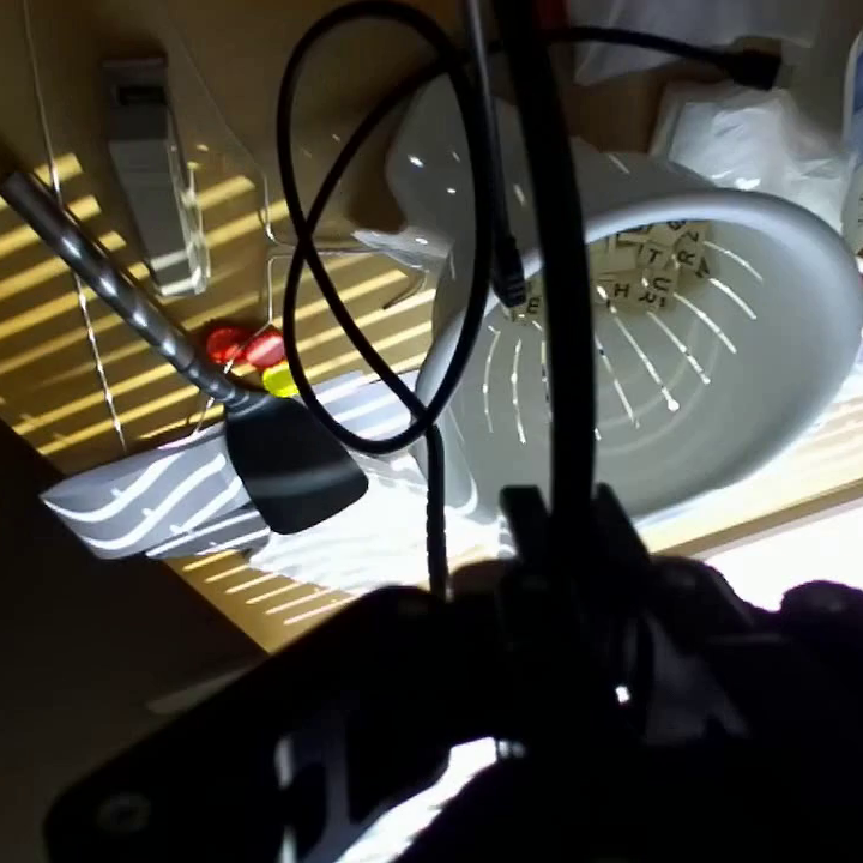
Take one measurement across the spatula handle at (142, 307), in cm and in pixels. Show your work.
Real size ≈ 22.2 cm
Endpoints: (3, 177), (246, 405)
Apparent size = √((246 - 3)² + (405 - 177)²) = 333 px
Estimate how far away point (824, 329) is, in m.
0.51
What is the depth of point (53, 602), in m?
1.23
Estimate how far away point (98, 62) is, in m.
0.47
